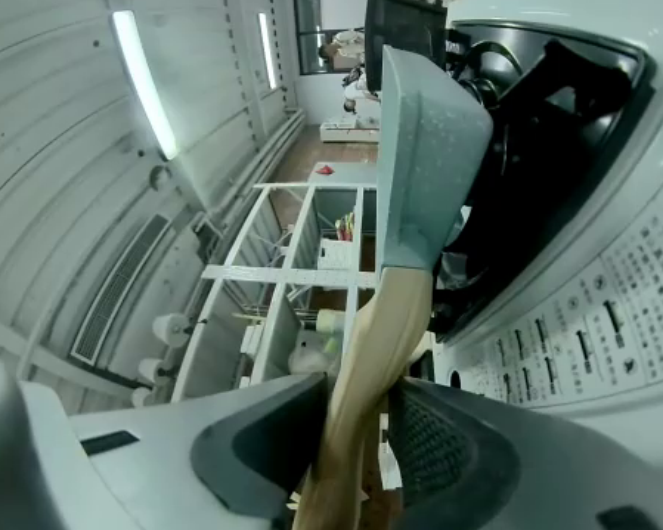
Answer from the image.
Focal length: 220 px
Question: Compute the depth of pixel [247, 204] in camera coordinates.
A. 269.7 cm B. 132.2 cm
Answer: A

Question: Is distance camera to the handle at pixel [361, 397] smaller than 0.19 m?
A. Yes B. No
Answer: A

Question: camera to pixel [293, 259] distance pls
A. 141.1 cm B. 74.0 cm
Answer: A

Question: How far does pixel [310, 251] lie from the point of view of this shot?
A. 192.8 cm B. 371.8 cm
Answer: A

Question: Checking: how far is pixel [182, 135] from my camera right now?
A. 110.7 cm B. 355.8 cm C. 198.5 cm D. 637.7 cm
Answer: C

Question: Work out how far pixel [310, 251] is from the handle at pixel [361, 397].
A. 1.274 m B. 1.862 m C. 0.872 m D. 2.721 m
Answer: B

